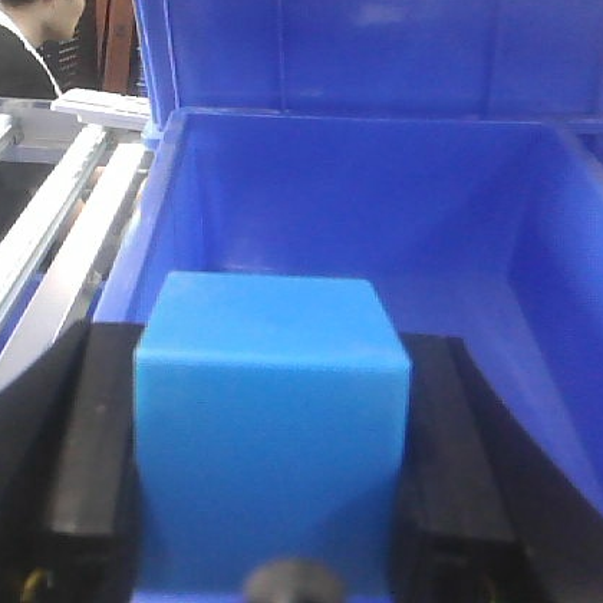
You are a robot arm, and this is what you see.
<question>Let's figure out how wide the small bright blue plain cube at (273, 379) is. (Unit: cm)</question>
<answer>3.4 centimetres</answer>
